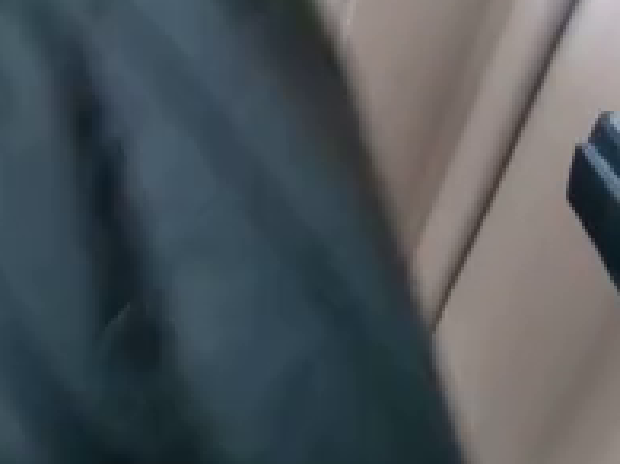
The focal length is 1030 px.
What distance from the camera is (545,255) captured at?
1059 mm

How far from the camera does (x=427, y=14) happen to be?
104.5cm

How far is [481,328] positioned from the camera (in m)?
1.149

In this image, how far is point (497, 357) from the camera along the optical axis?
45.88 inches

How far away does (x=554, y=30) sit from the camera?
0.924 m
